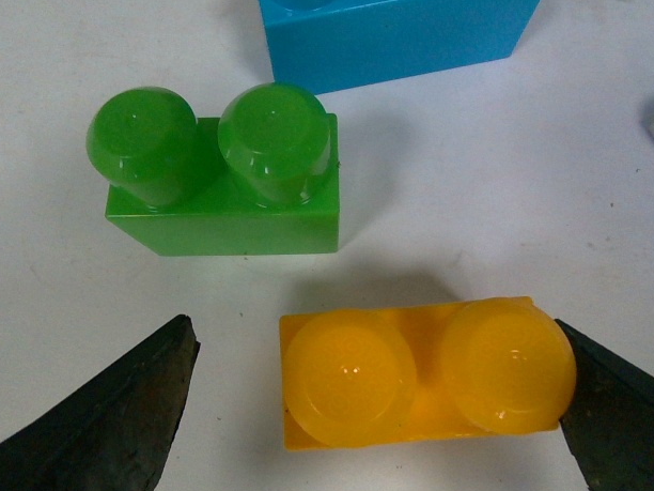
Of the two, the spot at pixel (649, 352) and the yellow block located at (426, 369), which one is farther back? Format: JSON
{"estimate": "spot at pixel (649, 352)"}
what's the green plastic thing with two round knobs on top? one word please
brick
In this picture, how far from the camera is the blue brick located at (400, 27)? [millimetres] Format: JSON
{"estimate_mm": 143}
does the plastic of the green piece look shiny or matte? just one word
shiny
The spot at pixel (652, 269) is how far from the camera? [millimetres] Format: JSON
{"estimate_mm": 145}
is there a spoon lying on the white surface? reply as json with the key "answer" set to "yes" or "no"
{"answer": "no"}
